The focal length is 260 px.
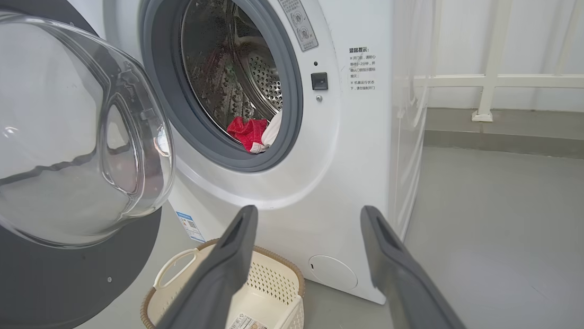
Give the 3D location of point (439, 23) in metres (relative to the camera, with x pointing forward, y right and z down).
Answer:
(1.073, 0.596, -0.569)

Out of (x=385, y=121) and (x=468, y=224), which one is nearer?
(x=385, y=121)

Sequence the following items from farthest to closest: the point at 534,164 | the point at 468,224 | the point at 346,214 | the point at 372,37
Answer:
the point at 534,164, the point at 468,224, the point at 346,214, the point at 372,37

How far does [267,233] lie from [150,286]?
1.354ft

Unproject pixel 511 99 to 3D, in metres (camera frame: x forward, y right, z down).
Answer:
(1.084, 0.935, -0.279)

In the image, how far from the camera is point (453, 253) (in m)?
0.612

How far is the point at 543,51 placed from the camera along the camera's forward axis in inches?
36.77

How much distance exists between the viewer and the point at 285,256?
1.919ft

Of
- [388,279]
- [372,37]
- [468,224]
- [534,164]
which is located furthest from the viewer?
[534,164]

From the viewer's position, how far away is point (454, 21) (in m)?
1.055

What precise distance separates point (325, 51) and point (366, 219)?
0.287m

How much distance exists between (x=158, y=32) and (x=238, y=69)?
1.166 feet

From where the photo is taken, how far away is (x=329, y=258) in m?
0.507

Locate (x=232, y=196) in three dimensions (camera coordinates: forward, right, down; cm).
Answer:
(58.3, -13.4, 7.3)

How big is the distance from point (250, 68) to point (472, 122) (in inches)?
35.76

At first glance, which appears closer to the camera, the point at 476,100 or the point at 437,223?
the point at 437,223

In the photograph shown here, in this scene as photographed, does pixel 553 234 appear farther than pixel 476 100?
No

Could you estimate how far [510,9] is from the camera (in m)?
0.894

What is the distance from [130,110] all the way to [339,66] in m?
0.287

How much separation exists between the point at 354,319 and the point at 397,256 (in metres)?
0.543

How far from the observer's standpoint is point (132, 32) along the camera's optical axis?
495mm

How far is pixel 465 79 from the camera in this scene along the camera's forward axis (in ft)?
3.480

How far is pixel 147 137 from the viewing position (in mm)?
388
